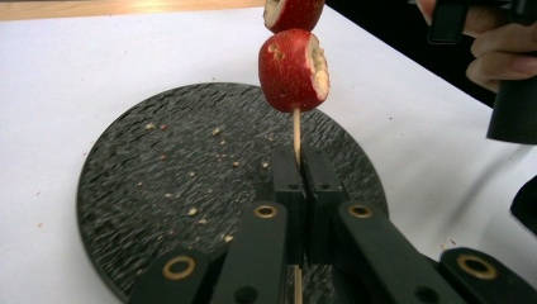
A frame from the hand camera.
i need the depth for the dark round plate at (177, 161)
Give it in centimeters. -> around 20.0cm
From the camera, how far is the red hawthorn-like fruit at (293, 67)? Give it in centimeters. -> around 8.3cm
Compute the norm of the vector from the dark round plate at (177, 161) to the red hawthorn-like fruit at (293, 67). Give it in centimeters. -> around 14.2cm
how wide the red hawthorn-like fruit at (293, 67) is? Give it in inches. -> around 0.9in
